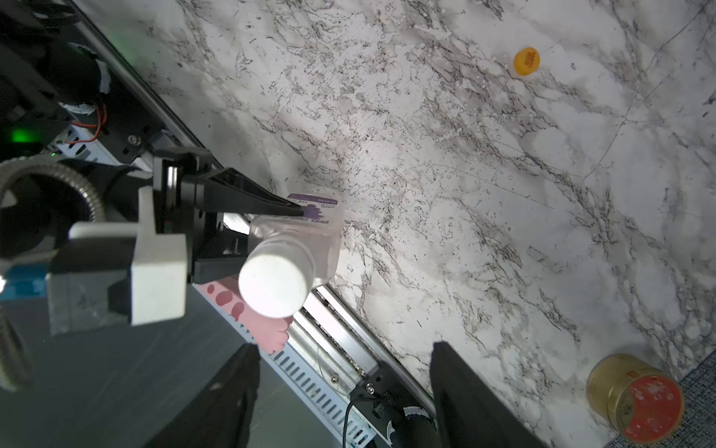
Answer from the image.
closest to lens, the short pink-tinted bottle at x=310, y=221 or the orange cap at x=527, y=61: the short pink-tinted bottle
the orange cap at x=527, y=61 / the red lid at x=636, y=395 distance: 43.5 centimetres
the red lid at x=636, y=395 camera range: 33.4 centimetres
range to the point at x=556, y=149: 33.7 centimetres
spatial distance the point at x=608, y=262 to the point at x=405, y=182: 31.2 centimetres
estimated depth of the point at x=405, y=182: 33.5 centimetres
the point at x=120, y=435 distance from the short pink-tinted bottle at x=310, y=221: 43.8 centimetres
camera range to the point at x=120, y=435: 35.6 centimetres
